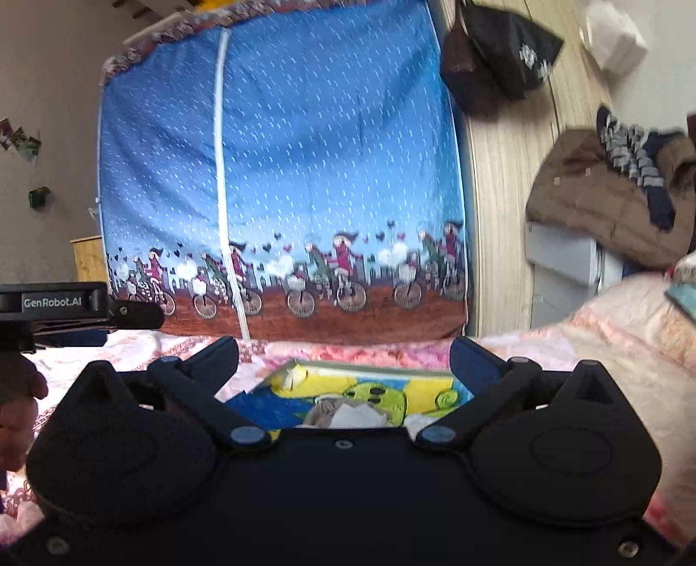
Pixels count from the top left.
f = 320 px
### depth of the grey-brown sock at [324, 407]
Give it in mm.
About 366mm

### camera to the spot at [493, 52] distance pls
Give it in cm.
About 71.7cm

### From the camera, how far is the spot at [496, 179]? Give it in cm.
About 104.2cm

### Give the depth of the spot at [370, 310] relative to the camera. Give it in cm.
About 113.8cm

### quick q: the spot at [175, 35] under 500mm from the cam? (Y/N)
N

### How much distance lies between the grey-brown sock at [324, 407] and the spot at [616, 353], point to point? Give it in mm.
About 525mm

